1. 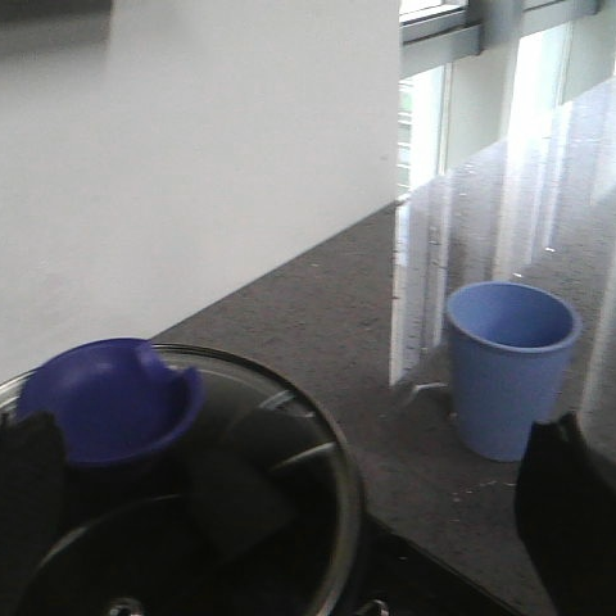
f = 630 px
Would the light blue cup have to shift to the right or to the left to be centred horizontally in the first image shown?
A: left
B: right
A: left
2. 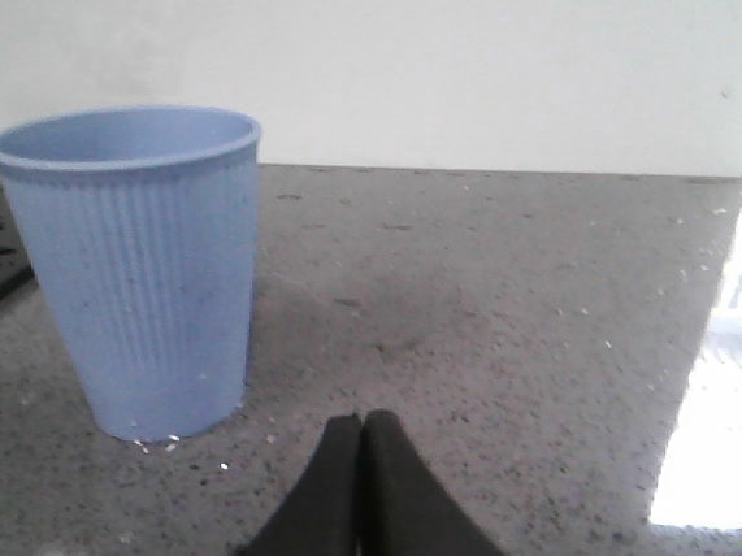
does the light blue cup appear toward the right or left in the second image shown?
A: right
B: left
B: left
